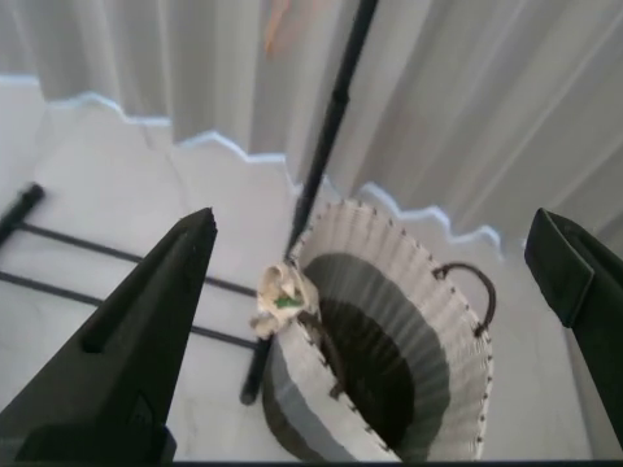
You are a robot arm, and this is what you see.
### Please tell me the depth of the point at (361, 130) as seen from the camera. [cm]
124.3 centimetres

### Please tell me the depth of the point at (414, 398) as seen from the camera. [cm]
91.7 centimetres

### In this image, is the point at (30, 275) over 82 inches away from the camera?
Nope

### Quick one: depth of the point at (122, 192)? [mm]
1282 millimetres

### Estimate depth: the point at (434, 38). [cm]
98.2 centimetres

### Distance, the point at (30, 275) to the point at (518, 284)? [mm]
1443 millimetres

